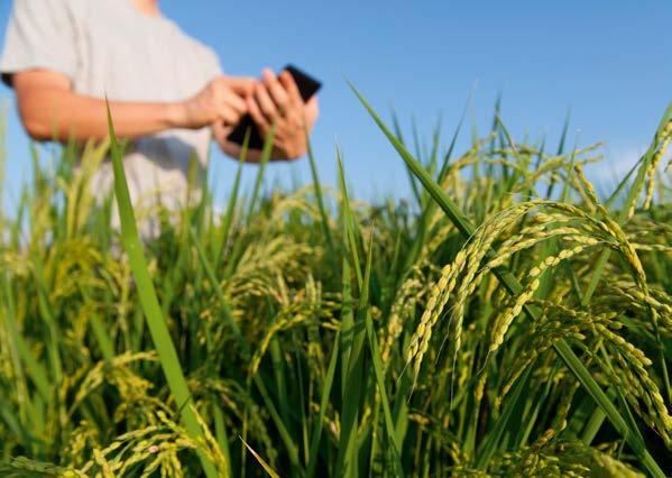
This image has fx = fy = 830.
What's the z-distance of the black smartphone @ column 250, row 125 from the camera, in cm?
124
